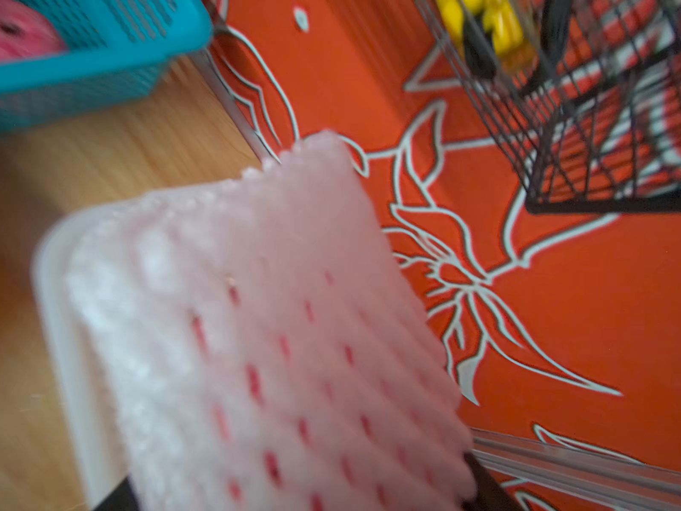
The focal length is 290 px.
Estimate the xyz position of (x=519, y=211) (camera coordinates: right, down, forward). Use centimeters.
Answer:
(15.9, -3.8, 27.9)

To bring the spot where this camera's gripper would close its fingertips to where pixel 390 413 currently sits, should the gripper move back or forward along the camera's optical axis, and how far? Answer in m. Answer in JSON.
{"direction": "back", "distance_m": 0.036}

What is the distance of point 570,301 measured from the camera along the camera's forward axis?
297mm

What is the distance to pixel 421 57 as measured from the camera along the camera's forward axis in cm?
25.4

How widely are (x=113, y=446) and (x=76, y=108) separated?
0.271 meters

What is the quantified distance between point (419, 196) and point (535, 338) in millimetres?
191

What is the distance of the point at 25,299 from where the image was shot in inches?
7.77

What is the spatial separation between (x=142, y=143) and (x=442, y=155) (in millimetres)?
309

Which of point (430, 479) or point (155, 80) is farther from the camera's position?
point (155, 80)

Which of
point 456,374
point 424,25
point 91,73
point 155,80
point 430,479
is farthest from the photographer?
point 456,374

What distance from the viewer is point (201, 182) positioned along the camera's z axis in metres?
0.312

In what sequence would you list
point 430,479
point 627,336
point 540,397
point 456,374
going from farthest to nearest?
point 456,374 > point 540,397 > point 627,336 > point 430,479

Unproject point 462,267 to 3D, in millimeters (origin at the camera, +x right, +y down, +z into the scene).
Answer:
(134, 12, 342)

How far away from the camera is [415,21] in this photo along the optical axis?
0.243m

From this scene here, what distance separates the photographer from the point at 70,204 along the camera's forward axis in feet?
0.752

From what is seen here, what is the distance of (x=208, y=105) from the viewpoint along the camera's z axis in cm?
34.0

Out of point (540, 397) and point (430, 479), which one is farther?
point (540, 397)

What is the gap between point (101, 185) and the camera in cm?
24.8

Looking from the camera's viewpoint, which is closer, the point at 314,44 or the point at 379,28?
the point at 379,28

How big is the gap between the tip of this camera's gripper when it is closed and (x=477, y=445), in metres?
0.483

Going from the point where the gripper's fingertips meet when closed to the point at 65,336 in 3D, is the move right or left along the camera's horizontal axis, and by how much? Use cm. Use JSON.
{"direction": "left", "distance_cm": 13.6}

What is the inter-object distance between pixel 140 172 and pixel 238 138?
0.127 meters

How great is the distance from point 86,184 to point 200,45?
15.9cm

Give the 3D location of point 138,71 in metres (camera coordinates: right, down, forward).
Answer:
(-0.182, -0.155, 0.235)

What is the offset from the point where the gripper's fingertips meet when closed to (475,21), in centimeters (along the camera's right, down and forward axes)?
(5.9, -12.9, 1.4)

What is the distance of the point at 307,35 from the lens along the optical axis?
29.3 cm

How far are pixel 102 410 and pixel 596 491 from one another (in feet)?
1.670
